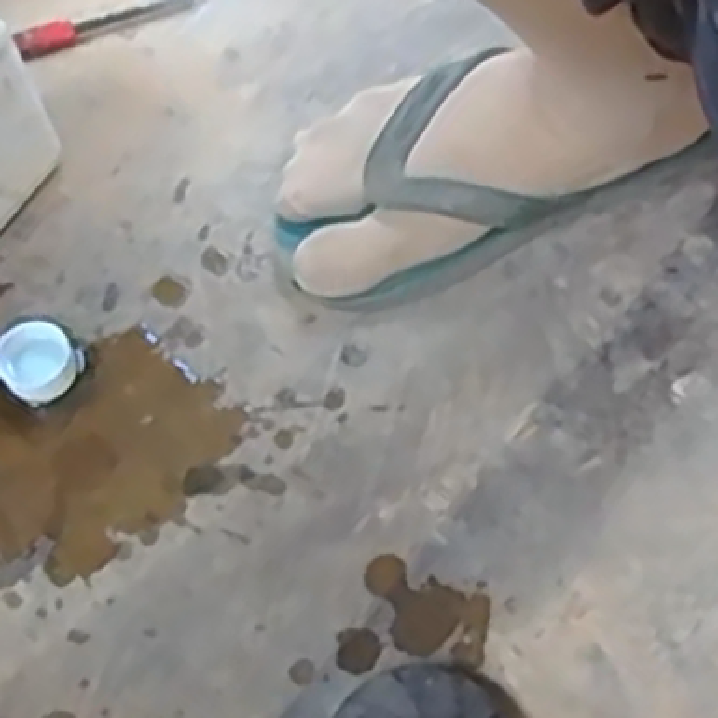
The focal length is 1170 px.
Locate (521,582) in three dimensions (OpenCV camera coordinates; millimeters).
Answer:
(71, 98, 508)

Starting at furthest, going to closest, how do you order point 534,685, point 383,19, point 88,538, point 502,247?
1. point 383,19
2. point 502,247
3. point 88,538
4. point 534,685

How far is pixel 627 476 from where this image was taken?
0.533 m

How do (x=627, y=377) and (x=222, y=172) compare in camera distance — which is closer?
(x=627, y=377)

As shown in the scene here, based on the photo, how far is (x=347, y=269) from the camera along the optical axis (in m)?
0.567

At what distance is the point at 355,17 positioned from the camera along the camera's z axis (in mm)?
681

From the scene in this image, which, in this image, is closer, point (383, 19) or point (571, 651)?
point (571, 651)

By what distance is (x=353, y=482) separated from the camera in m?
0.541

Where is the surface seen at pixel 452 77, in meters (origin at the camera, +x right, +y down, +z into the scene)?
(0.047, -0.140, 0.585)

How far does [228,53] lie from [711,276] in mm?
300

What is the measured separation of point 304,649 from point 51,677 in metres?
0.109

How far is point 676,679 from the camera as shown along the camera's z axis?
1.593 feet

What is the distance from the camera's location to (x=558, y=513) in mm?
522

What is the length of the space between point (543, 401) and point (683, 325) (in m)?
0.084

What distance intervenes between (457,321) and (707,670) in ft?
0.663

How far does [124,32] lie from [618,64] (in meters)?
0.306

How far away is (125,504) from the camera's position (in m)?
0.541

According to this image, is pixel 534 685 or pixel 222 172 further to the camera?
pixel 222 172

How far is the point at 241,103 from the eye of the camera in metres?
0.660

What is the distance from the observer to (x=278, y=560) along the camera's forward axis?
1.719ft

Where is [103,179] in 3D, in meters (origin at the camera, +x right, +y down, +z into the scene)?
(-0.136, -0.095, 0.633)

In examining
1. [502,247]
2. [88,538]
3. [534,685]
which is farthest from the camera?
[502,247]

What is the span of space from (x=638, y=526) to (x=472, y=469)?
0.261 ft
